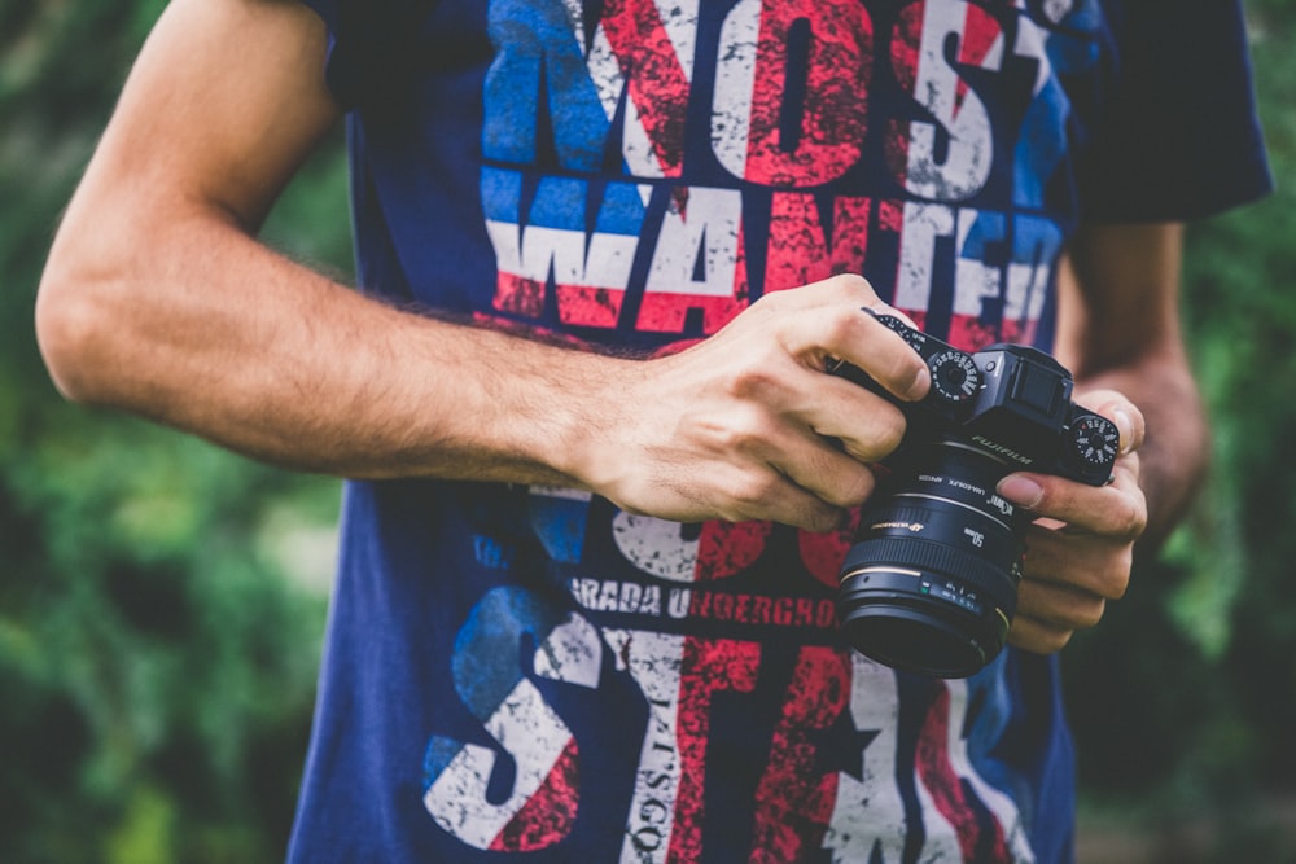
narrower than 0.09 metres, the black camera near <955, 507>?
No.

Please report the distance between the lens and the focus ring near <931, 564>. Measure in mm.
About 681 millimetres.

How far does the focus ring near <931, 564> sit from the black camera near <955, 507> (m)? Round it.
Around 0.03 metres, point to point.

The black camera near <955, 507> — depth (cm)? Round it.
It's about 69 centimetres away.

